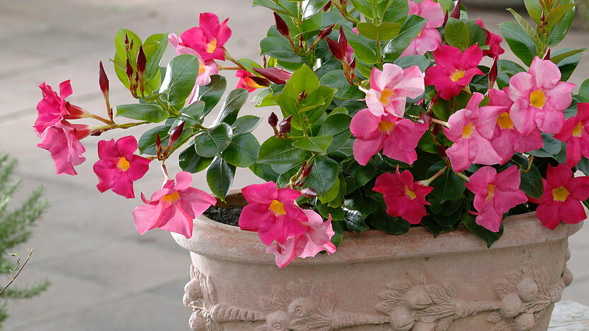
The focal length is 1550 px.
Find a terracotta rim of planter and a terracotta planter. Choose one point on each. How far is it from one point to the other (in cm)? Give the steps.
Terracotta rim of planter: pixel (368, 240), depth ≈ 154.3 cm
Terracotta planter: pixel (379, 303), depth ≈ 156.5 cm
Offset in the image plane ≈ 6.5 cm
Depth offset = 156.5 - 154.3 = 2.2 cm
Distance = √(offset in the image plane² + depth offset²) = √(6.5² + 2.2²) = 6.9 cm
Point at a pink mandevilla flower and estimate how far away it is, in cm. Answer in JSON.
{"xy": [172, 207], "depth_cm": 145.8}
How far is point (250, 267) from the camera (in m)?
1.54
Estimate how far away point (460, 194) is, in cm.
151.5
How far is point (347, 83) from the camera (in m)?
1.50
